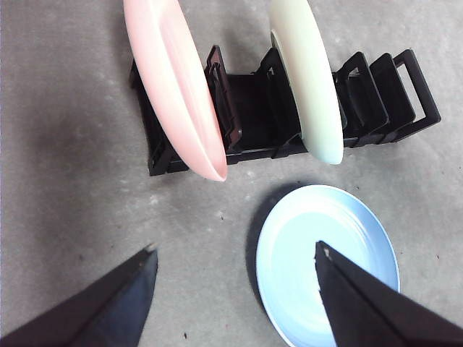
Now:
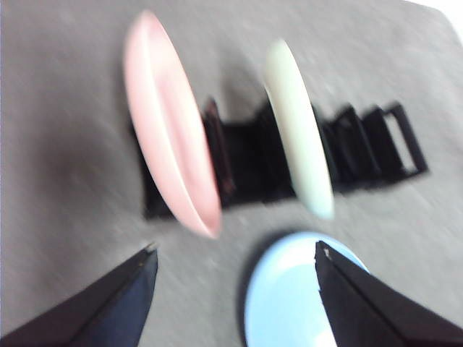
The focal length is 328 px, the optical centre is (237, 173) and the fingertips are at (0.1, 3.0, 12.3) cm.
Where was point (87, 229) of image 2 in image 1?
[93, 182]
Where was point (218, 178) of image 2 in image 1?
[224, 132]
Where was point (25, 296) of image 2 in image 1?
[33, 246]
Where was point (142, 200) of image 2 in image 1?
[148, 153]
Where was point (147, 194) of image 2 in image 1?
[153, 147]
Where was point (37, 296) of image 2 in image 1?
[46, 246]
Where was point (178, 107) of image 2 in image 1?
[179, 53]
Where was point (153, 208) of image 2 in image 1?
[159, 161]
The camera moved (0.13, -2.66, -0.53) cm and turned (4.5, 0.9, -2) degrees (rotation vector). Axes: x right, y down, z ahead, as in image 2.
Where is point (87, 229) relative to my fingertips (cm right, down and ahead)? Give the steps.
In image 1: (93, 182)
Lens distortion: small
Without the rotation = (93, 182) rotated by (-4.5, -0.9, 2) degrees = (85, 203)
Disparity in y = 203 − 229 = -26 px
Pixels from centre = 203 − 173 = 30 px
Depth = (focal length × move down − pixels from centre × move ahead) ÷ disparity = (328 × (-2.66) − 30 × (-0.53)) ÷ (-26) = (-872.48 − (-15.9)) ÷ (-26) = -856.58 ÷ (-26) = 32.9 cm
Right of the camera ≈ -14.9 cm
Down from the camera ≈ 5.5 cm
From the fingertips = (right, down, depth) − fingertips = (-14.9, 5.5, 32.9) − (0.1, 3.0, 12.3) = (-15.0, 2.5, 20.6) cm
Between the fingers? no
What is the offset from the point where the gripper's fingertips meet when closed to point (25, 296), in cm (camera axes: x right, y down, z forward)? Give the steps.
In image 1: (33, 246)
Lens distortion: small
Without the rotation = (33, 246) rotated by (-4.5, -0.9, 2) degrees = (19, 267)
Disparity in y = 267 − 296 = -29 px
Pixels from centre = 267 − 173 = 94 px
Depth = (focal length × move down − pixels from centre × move ahead) ÷ disparity = (328 × (-2.66) − 94 × (-0.53)) ÷ (-29) = (-872.48 − (-49.82)) ÷ (-29) = -822.66 ÷ (-29) = 28.4 cm
Right of the camera = (x − centre x) × depth ÷ focal length = (25 − 237) × 28.4 ÷ 328 = -18.4 cm
Down from the camera = (y − centre y) × depth ÷ focal length = (296 − 173) × 28.4 ÷ 328 = 10.6 cm
From the fingertips = (right, down, depth) − fingertips = (-18.4, 10.6, 28.4) − (0.1, 3.0, 12.3) = (-18.5, 7.6, 16.1) cm
Between the fingers? no
